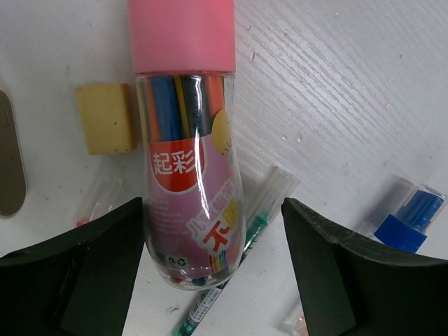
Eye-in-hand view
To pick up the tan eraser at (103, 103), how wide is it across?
approximately 2.2 cm

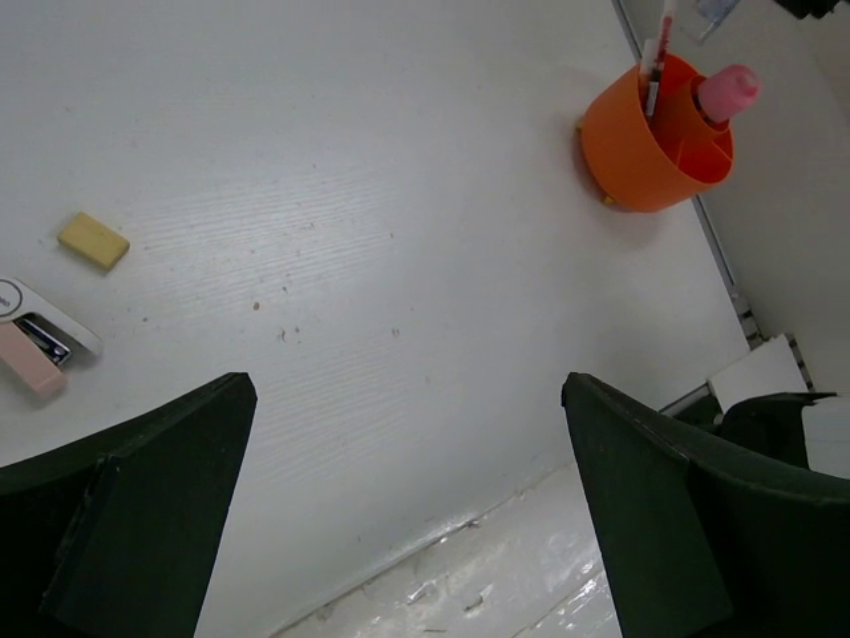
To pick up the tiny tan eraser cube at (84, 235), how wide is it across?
approximately 2.2 cm

